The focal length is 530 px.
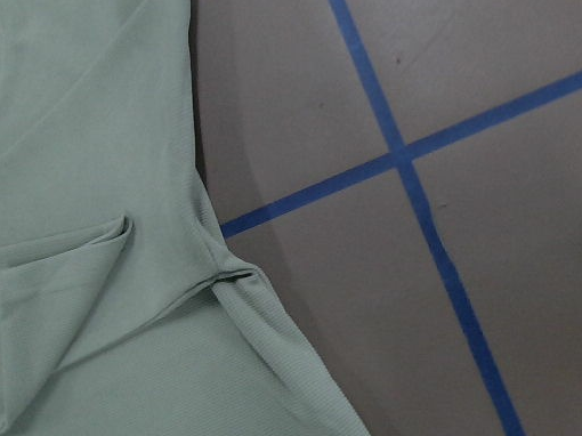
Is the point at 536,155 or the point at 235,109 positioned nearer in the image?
the point at 536,155

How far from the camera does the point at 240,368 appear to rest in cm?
32.4

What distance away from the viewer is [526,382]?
0.909 feet

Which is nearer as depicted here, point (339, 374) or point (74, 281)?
point (339, 374)

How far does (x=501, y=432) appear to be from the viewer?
27.7 centimetres

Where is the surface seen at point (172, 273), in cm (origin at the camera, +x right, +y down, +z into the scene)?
(-7.4, 3.5, 33.3)

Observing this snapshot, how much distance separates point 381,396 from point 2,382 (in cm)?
26.4

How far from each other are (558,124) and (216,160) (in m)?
0.209

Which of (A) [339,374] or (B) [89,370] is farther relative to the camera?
(B) [89,370]

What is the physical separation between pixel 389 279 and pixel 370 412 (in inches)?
3.02

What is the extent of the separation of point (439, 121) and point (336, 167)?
68 mm

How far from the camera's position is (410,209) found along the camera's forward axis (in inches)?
12.18

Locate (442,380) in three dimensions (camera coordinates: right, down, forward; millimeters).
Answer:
(84, 91, 290)

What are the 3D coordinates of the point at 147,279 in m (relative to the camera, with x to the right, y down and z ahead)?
(-0.092, 0.040, 0.345)

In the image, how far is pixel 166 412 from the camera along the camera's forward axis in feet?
1.106

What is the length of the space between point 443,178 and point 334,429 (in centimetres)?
15.5

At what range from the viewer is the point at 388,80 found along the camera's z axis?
32.4 cm

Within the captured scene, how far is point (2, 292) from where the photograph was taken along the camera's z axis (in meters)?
0.369

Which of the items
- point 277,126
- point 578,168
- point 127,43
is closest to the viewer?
point 578,168

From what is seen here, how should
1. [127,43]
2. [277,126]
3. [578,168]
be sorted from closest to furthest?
[578,168] < [277,126] < [127,43]

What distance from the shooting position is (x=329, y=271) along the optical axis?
0.318m

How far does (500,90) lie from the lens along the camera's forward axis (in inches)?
11.92

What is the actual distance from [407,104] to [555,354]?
0.164 metres
